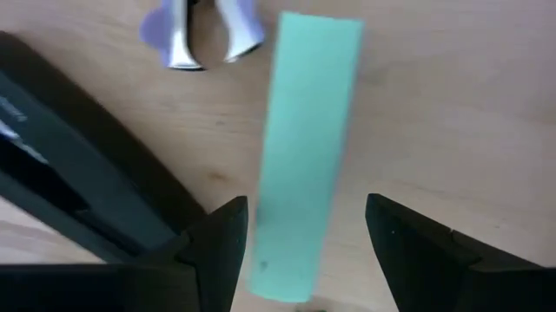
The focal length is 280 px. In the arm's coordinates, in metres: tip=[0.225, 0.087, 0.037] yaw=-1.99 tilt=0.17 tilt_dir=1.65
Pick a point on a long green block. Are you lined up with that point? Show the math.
Long green block: pixel (306, 156)
Going straight down, the gripper lands at: (306, 205)
Gap right in the picture ≈ -0.001 m
Gap up in the picture ≈ 0.019 m
Picture right, in the arm's axes = (cos(yaw), sin(yaw)) = (cos(-1.99), sin(-1.99)) = (-0.407, -0.913)
Picture up, in the arm's axes = (-sin(yaw), cos(yaw)) = (0.913, -0.407)
Move = gap right × picture right + gap up × picture up = -0.001 × (-0.407, -0.913) + 0.019 × (0.913, -0.407) = (0.018, -0.007) m
Target = tip + move = (0.225, 0.087) + (0.018, -0.007) = (0.243, 0.080) m
Distance to move = √(0.018² + (-0.007)²) = 0.019 m
Lined up (within 0.02 m)? 0.019 < 0.02, so yes
